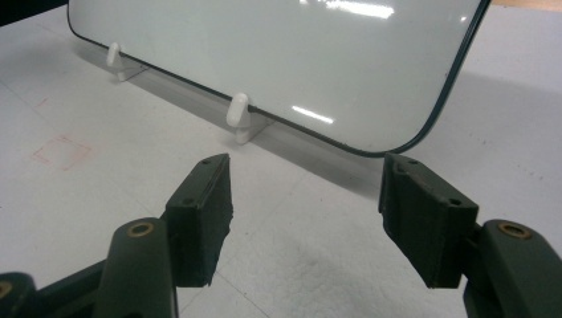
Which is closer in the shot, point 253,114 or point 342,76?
point 342,76

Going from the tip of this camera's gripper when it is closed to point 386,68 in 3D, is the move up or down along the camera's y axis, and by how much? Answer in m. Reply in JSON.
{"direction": "up", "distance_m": 0.052}

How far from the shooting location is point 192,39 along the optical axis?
0.218 m

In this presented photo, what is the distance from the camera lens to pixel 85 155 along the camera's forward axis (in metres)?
0.219

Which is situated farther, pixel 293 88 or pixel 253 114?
pixel 253 114

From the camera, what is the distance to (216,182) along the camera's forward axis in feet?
0.270

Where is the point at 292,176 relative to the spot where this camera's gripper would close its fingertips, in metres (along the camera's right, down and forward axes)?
(-0.001, 0.005, 0.073)

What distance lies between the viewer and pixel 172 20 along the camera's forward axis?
230mm

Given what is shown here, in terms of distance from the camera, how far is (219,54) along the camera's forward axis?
0.204 metres

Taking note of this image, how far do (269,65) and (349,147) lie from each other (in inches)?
2.87

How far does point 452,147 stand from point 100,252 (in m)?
0.224

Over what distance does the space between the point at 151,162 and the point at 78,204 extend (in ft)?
0.171

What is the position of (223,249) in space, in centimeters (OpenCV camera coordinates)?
(-3.1, 5.0, 15.7)

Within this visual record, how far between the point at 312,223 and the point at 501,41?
0.255 meters

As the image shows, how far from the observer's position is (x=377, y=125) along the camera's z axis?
0.491ft

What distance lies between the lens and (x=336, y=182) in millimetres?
179

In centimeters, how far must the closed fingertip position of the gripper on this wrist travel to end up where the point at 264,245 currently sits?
6.2

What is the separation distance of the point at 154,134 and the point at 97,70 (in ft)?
0.488

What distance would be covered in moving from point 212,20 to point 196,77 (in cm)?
4.2

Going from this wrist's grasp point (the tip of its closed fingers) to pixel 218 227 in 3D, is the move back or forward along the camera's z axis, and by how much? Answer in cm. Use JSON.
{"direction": "back", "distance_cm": 2.9}

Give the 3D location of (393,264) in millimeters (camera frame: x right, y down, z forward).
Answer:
(56, 52, 142)

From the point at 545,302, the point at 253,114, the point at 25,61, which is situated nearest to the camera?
the point at 545,302

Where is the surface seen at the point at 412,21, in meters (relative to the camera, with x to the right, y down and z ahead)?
(0.064, -0.066, 0.138)

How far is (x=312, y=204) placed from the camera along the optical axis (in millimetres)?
170

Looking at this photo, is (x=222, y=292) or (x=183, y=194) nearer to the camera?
(x=183, y=194)

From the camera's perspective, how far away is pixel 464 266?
0.231 feet

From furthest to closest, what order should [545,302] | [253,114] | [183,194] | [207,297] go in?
[253,114]
[207,297]
[183,194]
[545,302]
